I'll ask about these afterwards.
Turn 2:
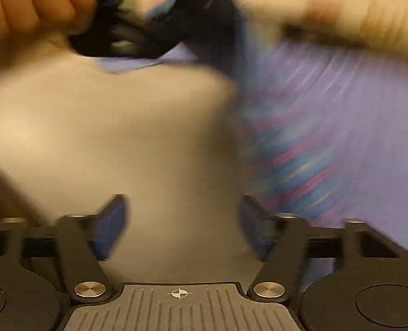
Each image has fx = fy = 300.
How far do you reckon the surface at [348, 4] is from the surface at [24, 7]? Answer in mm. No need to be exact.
About 1998 millimetres.
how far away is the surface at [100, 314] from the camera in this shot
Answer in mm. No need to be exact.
About 56 millimetres.
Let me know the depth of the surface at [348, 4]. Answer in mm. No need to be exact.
About 1582 millimetres.
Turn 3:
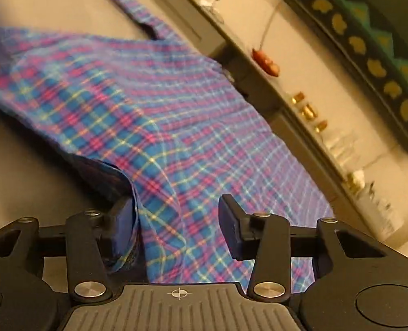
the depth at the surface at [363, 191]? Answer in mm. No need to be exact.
About 1822 millimetres.
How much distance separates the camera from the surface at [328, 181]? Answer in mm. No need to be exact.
About 1645 millimetres.
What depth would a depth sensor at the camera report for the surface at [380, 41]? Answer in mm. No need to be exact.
About 1543 millimetres.
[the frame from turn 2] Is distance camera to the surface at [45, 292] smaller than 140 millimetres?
Yes.
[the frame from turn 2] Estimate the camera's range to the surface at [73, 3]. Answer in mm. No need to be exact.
About 165 millimetres.
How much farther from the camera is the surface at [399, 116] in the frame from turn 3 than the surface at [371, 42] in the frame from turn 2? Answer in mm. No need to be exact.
237 millimetres.
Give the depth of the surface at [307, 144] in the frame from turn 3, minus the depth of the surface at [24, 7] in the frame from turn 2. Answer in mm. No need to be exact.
1513 millimetres.
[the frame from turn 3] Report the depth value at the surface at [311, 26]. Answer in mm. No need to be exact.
About 1707 millimetres.
